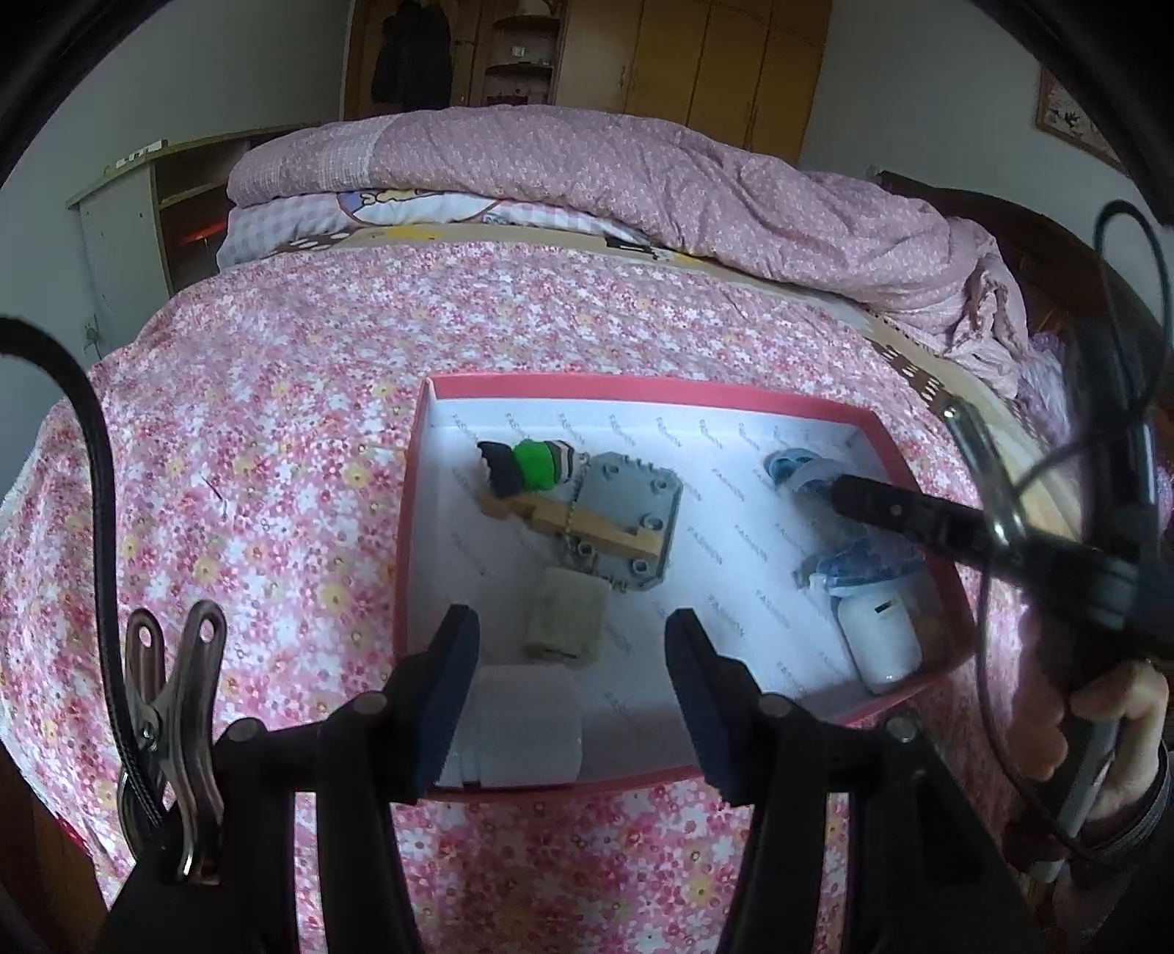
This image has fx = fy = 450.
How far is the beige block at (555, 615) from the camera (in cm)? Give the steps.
Actual size ≈ 2.6 cm
Opposite edges: (529, 610), (603, 624)
Size in pixels = √((603 - 529)² + (624 - 610)²) = 75 px
Distance from the camera = focal length · actual size / size in pixels = 450 · 2.6 / 75 = 15.6 cm
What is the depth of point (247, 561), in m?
0.161
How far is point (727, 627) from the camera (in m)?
0.181
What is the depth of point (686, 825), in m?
0.132
